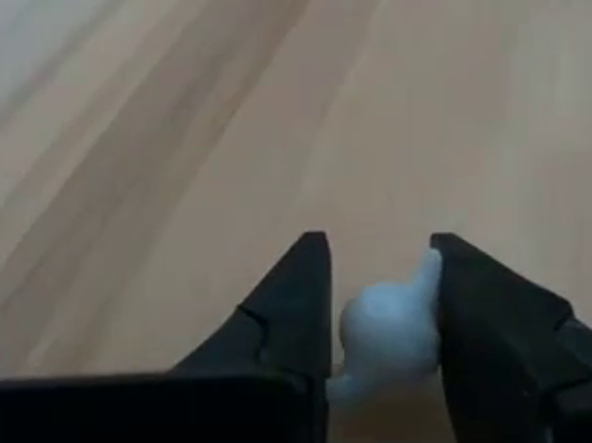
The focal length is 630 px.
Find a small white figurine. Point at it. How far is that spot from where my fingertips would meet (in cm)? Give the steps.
Where the fingertips would meet: at (406, 269), depth ≈ 11.0 cm
Small white figurine: at (389, 327), depth ≈ 9.3 cm
Ahead = object depth − fingertip depth = 9.3 − 11.0 = -1.7 cm
Right of the fingertips ≈ -0.4 cm
Down from the fingertips ≈ 0.6 cm
Straight-line distance = √(ahead² + right² + down²) = √((-1.7)² + (-0.4)² + 0.6²) = 1.8 cm
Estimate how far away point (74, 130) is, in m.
0.136
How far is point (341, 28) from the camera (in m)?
0.162
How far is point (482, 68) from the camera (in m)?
0.154
